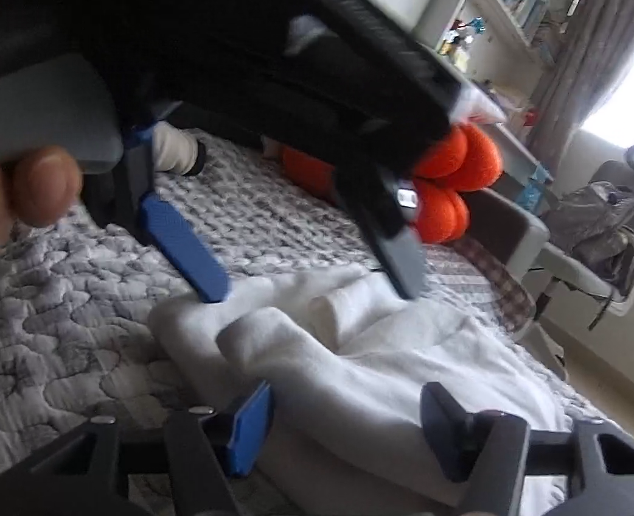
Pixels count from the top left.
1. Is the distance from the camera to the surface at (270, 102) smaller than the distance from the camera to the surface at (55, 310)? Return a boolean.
true
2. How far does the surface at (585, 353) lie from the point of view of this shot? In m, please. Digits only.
1.93
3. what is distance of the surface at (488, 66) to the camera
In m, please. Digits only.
1.94
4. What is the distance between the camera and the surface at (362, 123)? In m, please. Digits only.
0.10
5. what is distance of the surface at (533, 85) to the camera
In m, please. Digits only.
2.07
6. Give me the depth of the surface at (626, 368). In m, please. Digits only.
1.81
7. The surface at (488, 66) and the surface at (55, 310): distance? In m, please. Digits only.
2.20
